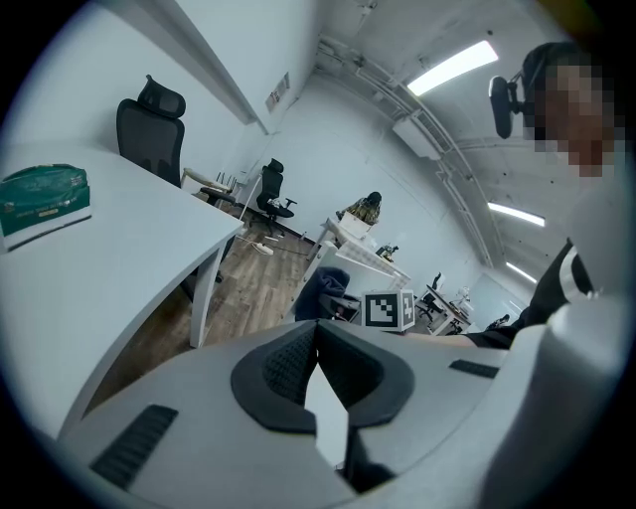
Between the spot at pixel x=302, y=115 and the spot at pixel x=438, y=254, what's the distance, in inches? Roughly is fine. 185 in
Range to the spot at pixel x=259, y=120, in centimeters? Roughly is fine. 156 cm
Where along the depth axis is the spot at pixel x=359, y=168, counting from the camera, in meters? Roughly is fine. 2.57 m
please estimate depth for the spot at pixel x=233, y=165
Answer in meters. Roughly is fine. 1.86 m
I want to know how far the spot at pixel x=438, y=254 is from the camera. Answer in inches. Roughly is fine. 140 in
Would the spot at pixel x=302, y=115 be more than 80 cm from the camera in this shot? yes
